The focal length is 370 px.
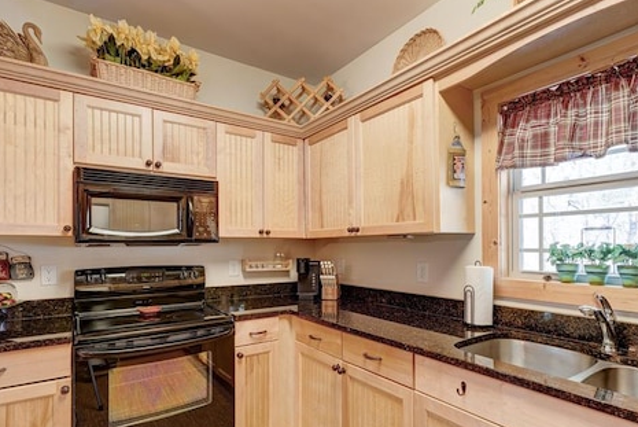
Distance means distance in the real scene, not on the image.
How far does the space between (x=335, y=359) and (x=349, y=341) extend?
0.53 feet

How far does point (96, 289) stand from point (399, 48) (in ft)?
7.77

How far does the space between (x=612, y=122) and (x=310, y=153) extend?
169 centimetres

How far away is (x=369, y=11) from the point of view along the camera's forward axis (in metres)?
2.31

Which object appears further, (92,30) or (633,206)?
(92,30)

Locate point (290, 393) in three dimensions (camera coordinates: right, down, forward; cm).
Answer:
(-18, 113, 221)

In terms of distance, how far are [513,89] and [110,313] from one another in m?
2.43

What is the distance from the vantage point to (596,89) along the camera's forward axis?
1.53m

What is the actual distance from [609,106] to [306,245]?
2146 millimetres

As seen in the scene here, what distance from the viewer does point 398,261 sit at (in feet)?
7.65

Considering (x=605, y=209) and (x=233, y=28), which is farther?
(x=233, y=28)

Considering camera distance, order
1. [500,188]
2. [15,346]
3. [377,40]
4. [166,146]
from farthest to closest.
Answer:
[377,40] → [166,146] → [500,188] → [15,346]

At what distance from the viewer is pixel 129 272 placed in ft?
7.17

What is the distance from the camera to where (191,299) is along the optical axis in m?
2.40

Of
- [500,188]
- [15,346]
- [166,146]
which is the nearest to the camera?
[15,346]

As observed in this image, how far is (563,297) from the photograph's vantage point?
156 cm

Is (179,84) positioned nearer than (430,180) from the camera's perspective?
No

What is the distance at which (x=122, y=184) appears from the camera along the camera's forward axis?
197cm

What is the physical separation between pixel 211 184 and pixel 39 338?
1159mm

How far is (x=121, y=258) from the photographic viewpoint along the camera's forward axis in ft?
7.46

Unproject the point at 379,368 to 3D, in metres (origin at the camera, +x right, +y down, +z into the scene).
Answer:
(0.27, 0.70, 1.60)

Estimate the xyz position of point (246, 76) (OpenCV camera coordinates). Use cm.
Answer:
(-56, -105, 293)

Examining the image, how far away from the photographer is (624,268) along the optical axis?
4.68ft
